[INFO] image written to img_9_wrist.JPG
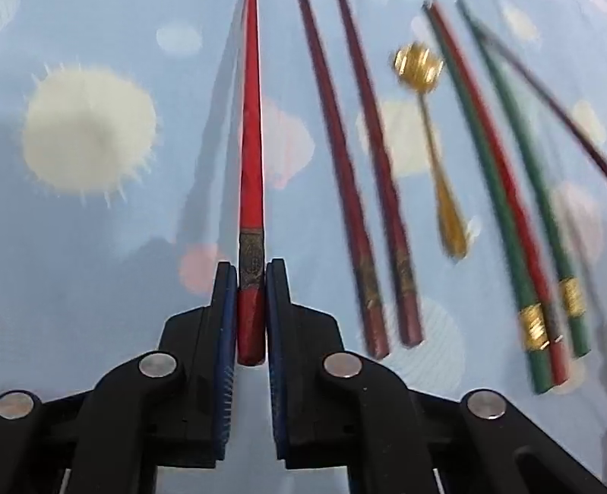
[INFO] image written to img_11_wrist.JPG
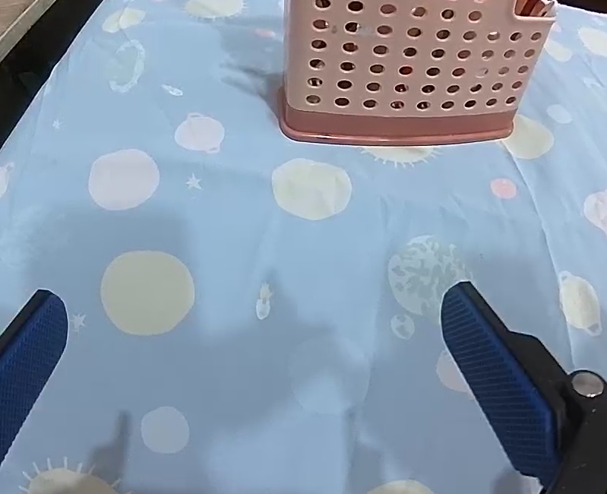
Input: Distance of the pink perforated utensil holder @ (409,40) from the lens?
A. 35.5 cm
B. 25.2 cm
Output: B.
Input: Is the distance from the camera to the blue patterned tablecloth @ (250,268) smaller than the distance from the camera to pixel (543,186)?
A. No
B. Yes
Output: B.
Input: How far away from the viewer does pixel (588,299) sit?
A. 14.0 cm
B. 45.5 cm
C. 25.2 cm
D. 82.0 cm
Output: C.
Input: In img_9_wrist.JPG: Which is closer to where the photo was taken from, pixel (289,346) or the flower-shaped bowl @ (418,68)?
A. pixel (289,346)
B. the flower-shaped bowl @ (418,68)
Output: A.
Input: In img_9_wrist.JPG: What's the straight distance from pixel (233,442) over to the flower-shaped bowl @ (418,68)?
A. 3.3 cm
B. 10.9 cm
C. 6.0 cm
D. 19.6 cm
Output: D.
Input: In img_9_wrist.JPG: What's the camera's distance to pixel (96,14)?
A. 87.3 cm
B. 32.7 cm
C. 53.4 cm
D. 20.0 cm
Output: D.
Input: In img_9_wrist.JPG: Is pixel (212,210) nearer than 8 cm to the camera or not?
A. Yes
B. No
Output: B.
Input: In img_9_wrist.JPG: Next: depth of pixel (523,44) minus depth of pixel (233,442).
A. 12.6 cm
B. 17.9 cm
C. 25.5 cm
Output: A.
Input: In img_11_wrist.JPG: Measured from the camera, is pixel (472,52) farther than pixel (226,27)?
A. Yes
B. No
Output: B.
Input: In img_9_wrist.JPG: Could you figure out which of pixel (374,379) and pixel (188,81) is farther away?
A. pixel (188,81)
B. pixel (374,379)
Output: A.
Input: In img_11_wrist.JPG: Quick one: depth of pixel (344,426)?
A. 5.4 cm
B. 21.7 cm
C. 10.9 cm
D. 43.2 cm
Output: B.
